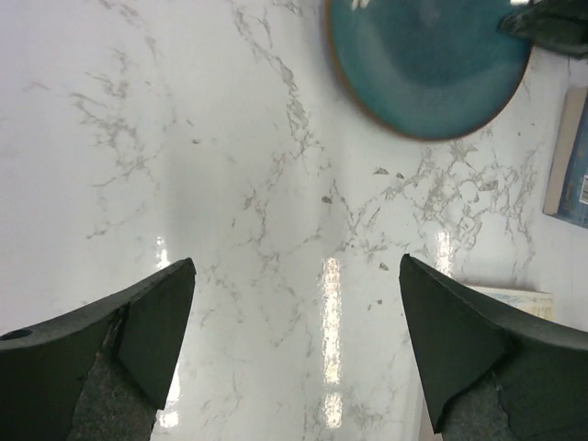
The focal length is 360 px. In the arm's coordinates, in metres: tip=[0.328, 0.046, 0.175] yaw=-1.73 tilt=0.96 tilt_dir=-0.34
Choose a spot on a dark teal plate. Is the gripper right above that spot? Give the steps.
Dark teal plate: pixel (429, 66)
Going straight down, the gripper lands at: (248, 254)
Gap right in the picture ~ 0.171 m
Gap up in the picture ~ 0.179 m
Picture right, in the arm's axes = (cos(yaw), sin(yaw)) = (cos(-1.73), sin(-1.73)) = (-0.159, -0.987)
Picture up, in the arm's axes = (-sin(yaw), cos(yaw)) = (0.987, -0.159)
Move = gap right * picture right + gap up * picture up = 0.171 * (-0.159, -0.987) + 0.179 * (0.987, -0.159) = (0.149, -0.197) m
New position = tip + move = (0.328, 0.046) + (0.149, -0.197) = (0.477, -0.151) m
Length of the move = sqrt(0.149**2 + (-0.197)**2) = 0.247 m
Lined up (within 0.02 m)? 0.247 >= 0.02, so no
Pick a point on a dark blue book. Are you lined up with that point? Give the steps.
Dark blue book: pixel (566, 197)
Going straight down, the gripper lands at: (248, 254)
Gap right in the picture ~ 0.338 m
Gap up in the picture ~ 0.056 m
Picture right, in the arm's axes = (cos(yaw), sin(yaw)) = (cos(-1.73), sin(-1.73)) = (-0.159, -0.987)
Picture up, in the arm's axes = (-sin(yaw), cos(yaw)) = (0.987, -0.159)
Move = gap right * picture right + gap up * picture up = 0.338 * (-0.159, -0.987) + 0.056 * (0.987, -0.159) = (0.002, -0.343) m
New position = tip + move = (0.328, 0.046) + (0.002, -0.343) = (0.330, -0.297) m
Length of the move = sqrt(0.002**2 + (-0.343)**2) = 0.343 m
Lined up (within 0.02 m)? 0.343 >= 0.02, so no
